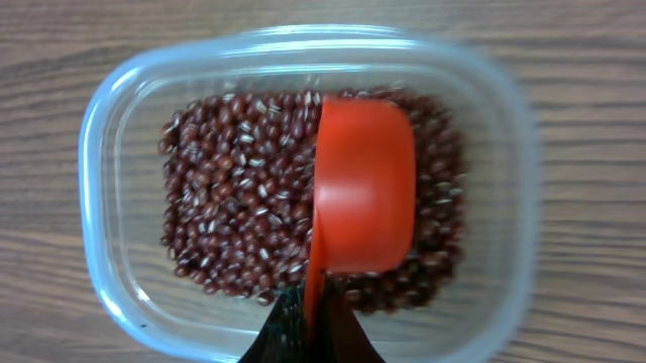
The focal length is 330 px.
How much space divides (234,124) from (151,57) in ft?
0.294

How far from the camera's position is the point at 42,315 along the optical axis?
0.722 ft

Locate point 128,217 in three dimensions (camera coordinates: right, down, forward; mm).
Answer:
(-119, 23, 203)

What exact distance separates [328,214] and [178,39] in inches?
5.93

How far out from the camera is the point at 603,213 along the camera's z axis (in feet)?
0.533

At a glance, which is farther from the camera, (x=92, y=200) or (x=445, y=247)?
(x=92, y=200)

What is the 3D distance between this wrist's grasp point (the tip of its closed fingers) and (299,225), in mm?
46

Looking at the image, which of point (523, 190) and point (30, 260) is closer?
point (523, 190)

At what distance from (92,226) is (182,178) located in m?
0.105

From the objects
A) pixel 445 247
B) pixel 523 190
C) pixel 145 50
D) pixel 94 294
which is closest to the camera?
pixel 445 247

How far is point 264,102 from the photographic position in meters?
0.139

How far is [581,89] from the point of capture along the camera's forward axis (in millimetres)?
159

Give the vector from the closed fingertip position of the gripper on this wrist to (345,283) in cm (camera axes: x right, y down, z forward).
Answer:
(1.1, 1.0, 4.6)

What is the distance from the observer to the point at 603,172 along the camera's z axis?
161 mm

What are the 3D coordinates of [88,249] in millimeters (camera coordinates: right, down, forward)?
(-148, 44, 207)

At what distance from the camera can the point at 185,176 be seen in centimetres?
14.8

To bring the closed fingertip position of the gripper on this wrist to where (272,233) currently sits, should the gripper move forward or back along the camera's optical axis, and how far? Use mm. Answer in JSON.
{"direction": "forward", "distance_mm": 45}

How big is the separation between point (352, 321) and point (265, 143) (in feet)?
0.290

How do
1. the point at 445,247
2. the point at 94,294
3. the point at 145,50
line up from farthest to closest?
the point at 94,294 > the point at 145,50 > the point at 445,247

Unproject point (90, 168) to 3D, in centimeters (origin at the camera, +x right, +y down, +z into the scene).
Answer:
(-14.3, -0.7, 20.2)

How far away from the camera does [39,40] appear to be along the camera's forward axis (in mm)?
200

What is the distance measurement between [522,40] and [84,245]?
0.280 metres

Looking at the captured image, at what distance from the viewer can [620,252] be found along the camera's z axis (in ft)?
0.535

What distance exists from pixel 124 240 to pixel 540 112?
24.8 cm

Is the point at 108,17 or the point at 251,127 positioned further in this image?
the point at 108,17

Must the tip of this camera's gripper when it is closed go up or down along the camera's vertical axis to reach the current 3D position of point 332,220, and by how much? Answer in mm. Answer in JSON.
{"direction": "up", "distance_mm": 22}

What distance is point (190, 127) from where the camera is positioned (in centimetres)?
14.4
